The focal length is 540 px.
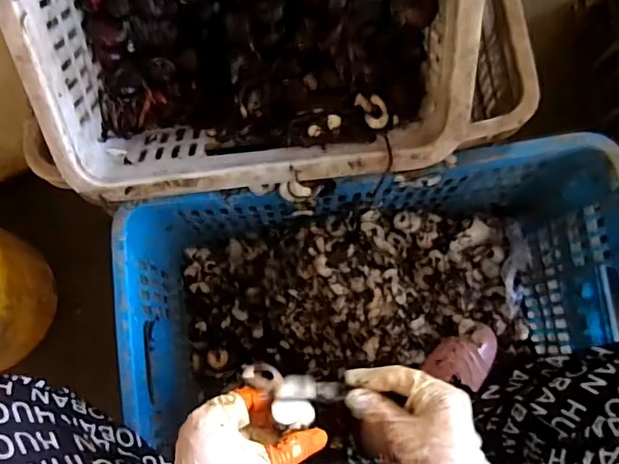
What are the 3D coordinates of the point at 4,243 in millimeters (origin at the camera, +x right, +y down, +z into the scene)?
(-410, 16, 693)

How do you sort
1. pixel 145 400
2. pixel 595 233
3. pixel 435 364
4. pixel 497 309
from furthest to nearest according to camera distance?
pixel 497 309 > pixel 435 364 > pixel 595 233 > pixel 145 400

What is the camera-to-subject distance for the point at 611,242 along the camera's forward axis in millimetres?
558

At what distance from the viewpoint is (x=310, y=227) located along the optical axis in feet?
2.135

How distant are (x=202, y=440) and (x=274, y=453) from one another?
53mm

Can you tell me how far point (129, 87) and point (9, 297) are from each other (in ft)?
1.022

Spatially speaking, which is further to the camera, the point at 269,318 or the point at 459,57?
the point at 269,318

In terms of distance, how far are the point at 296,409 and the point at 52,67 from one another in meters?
0.341

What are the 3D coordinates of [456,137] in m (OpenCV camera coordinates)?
(0.125, -0.079, 0.479)

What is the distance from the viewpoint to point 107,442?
1.468ft

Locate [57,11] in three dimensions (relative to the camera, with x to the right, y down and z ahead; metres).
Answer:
(-0.217, -0.188, 0.461)

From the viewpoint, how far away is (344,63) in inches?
19.42

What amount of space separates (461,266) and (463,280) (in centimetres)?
1.9

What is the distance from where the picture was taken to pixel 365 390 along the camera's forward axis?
42.4cm

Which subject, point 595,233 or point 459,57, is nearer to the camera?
point 459,57

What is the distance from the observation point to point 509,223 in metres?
0.733

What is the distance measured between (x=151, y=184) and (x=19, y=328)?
0.360 meters

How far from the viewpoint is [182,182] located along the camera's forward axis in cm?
48.2

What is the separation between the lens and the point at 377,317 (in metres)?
0.651

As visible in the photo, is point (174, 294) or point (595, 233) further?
point (174, 294)

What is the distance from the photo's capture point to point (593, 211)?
59.1 centimetres

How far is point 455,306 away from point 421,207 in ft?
0.460

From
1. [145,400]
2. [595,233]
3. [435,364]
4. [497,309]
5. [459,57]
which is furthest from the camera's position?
[497,309]
